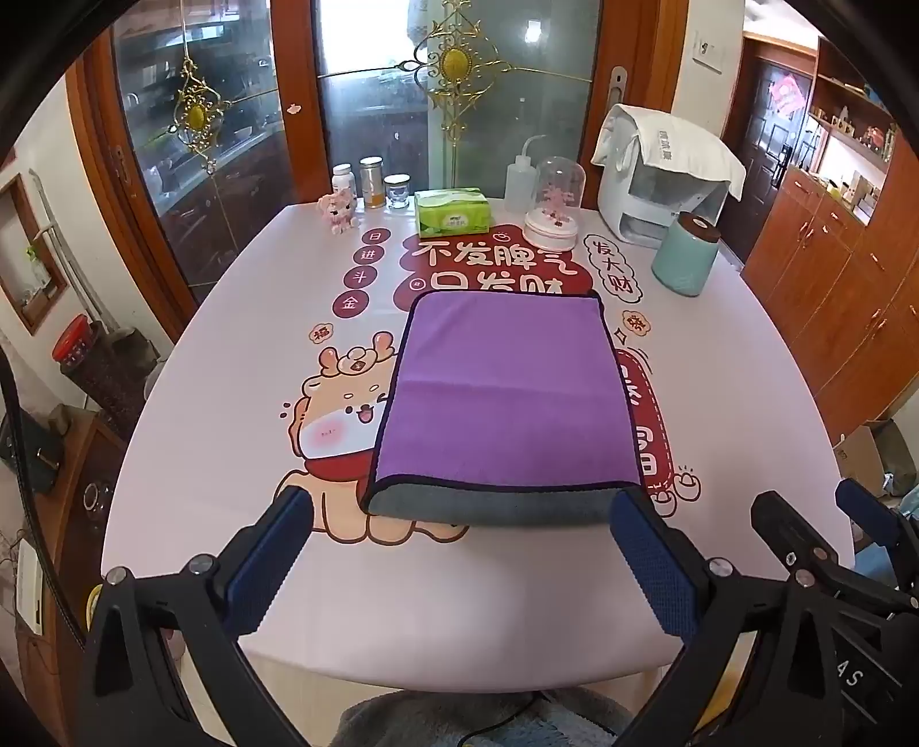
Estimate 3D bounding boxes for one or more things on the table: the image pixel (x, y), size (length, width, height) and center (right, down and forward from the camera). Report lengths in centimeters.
purple towel: [505, 408], [33.1, 28.6, 2.2], [6.5, 1.0, 41.0] cm

